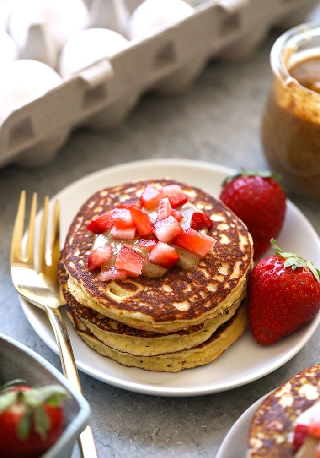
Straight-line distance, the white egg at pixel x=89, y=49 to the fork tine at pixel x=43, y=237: 0.12m.
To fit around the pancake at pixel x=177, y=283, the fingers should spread 0.09m.
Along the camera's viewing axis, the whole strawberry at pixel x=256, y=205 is 0.45m out.
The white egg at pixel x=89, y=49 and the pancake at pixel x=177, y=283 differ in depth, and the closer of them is the pancake.
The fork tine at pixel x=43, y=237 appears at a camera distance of 0.44m.
